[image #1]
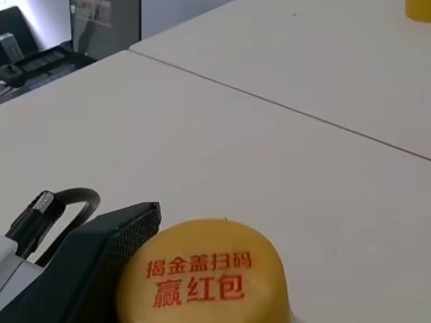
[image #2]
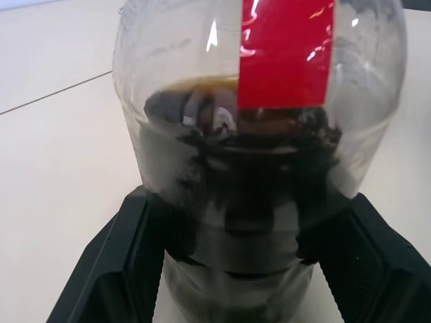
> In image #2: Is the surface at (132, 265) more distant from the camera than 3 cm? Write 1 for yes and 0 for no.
1
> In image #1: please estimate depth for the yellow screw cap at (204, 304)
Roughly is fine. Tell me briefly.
Close to 7 cm.
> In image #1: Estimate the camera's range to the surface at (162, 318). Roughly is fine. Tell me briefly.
Roughly 7 cm.
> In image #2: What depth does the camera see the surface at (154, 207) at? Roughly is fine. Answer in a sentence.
It's about 7 cm away.
